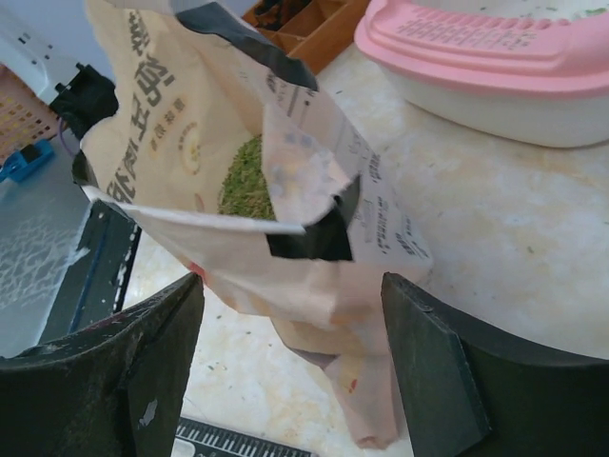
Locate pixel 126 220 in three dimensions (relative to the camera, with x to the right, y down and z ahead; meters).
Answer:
(-0.257, -0.016, 0.535)

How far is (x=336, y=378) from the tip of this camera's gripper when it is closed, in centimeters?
11.4

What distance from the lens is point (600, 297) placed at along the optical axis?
0.741 ft

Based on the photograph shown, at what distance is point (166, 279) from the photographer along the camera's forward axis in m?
0.421

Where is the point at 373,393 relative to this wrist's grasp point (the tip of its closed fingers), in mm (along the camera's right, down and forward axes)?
(46, 80, 80)

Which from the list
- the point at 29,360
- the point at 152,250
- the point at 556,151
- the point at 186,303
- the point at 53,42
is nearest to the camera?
the point at 29,360

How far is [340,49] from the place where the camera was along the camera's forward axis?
53.2 cm

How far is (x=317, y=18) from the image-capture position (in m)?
0.576

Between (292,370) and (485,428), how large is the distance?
0.769 feet

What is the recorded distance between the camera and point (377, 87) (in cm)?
45.0

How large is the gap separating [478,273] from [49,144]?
99.5cm

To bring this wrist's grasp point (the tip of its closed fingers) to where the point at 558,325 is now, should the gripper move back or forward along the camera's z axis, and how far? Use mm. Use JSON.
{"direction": "forward", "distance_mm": 79}

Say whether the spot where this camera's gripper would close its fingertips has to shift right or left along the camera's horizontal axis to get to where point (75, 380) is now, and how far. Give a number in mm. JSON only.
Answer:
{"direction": "left", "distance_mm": 36}

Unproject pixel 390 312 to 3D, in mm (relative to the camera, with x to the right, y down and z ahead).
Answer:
(31, 30, 136)

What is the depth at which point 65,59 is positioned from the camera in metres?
0.514

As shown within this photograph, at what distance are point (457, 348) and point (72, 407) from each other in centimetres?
7.6

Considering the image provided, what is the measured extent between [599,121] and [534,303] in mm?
132

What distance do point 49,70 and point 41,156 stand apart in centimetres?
42.7

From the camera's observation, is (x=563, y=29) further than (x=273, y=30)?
No

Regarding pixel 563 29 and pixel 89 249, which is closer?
pixel 563 29

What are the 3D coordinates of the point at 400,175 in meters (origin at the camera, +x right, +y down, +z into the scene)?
(0.091, -0.053, 0.353)

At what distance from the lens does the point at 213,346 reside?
337 millimetres

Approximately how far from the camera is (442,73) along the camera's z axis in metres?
0.282

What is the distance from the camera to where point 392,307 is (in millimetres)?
133

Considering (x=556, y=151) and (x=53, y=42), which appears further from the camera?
(x=53, y=42)

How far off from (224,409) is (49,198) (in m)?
0.618

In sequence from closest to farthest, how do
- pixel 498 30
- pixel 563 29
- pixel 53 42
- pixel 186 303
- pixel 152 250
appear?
pixel 186 303, pixel 563 29, pixel 498 30, pixel 152 250, pixel 53 42
